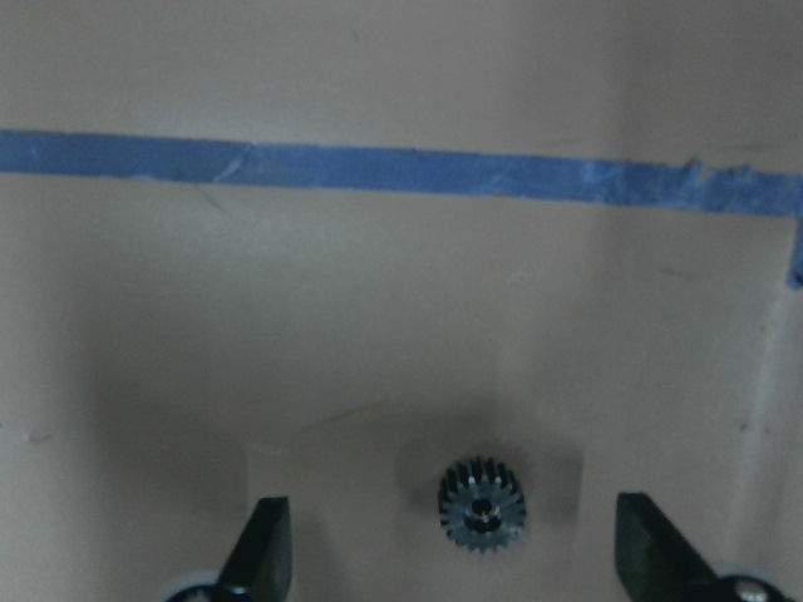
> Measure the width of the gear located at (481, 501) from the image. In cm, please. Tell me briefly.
2.1 cm wide.
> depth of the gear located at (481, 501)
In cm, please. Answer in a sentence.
That's 14.8 cm.
